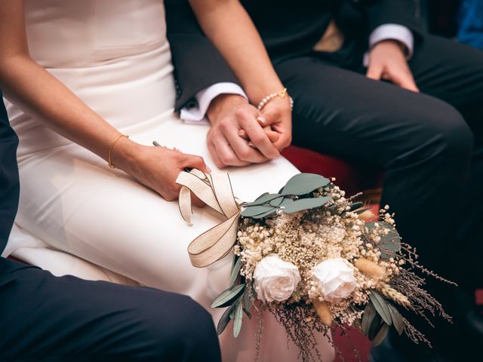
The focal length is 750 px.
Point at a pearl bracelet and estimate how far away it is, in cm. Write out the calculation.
Position in the image: (274, 96)
Opposite edges: (258, 103), (290, 96)
Size in the image = sqrt((290 - 258)**2 + (103 - 96)**2) = 33 px
Real size ~ 5.3 cm
Distance = focal length * real size / size in the image = 750 * 5.3 / 33 = 120.5 cm
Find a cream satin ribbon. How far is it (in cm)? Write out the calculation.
Position in the image: (218, 203)
Opposite edges: (203, 172), (215, 261)
Size in the image = sqrt((215 - 203)**2 + (261 - 172)**2) = 90 px
Real size ~ 11.9 cm
Distance = focal length * real size / size in the image = 750 * 11.9 / 90 = 99.2 cm
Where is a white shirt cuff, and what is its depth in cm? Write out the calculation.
Position in the image: (205, 100)
Opposite edges: (181, 118), (236, 84)
Size in the image = sqrt((236 - 181)**2 + (118 - 84)**2) = 65 px
Real size ~ 10.4 cm
Distance = focal length * real size / size in the image = 750 * 10.4 / 65 = 120.0 cm
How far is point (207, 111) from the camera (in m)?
1.202
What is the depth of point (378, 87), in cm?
124.6
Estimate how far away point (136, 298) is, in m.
0.914
